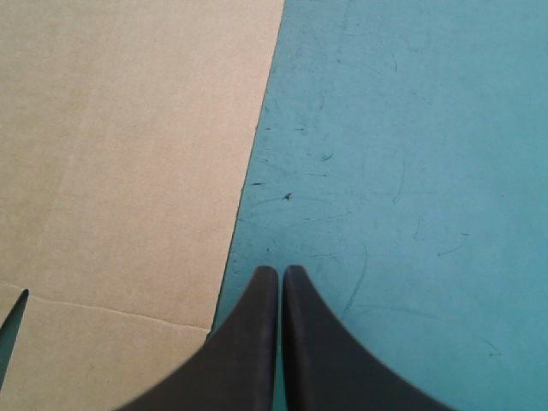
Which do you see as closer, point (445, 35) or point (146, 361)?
point (146, 361)

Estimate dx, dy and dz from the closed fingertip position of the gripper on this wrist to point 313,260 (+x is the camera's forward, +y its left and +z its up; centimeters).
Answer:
(11.4, -2.1, -1.0)

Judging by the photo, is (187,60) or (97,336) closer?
(97,336)

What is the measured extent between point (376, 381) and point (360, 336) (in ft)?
0.563

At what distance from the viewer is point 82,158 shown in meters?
0.246

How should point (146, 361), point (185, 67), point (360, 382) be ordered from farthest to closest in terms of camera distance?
point (185, 67), point (146, 361), point (360, 382)

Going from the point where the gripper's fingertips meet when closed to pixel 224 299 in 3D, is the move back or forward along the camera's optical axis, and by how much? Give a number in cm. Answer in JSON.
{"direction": "forward", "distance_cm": 10.9}

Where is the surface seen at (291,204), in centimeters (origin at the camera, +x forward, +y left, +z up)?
(24.3, -1.1, -1.1)

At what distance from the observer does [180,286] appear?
0.231m

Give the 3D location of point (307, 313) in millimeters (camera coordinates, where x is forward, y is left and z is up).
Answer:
(91, -7, -27)

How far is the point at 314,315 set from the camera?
0.296 feet

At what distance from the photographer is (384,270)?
23.5 centimetres

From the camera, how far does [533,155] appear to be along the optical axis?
25.1cm

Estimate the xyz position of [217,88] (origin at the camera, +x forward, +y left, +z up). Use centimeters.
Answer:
(25.7, 3.4, 5.9)

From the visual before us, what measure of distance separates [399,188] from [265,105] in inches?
3.68

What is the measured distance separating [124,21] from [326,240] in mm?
183

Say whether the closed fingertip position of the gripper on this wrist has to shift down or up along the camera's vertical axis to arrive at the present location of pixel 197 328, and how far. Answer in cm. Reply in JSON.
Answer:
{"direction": "down", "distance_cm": 4.4}

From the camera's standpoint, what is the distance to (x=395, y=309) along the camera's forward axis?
0.231 metres

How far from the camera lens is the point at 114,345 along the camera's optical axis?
0.734 feet

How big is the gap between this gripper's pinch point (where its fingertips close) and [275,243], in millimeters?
116

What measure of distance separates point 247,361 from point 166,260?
0.170 meters

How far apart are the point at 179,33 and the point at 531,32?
0.221m

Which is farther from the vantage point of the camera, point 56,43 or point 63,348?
point 56,43

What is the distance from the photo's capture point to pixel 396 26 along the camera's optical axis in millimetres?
268

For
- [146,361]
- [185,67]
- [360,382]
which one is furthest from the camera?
[185,67]

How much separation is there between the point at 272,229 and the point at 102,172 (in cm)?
10.3

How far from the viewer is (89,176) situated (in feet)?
0.801
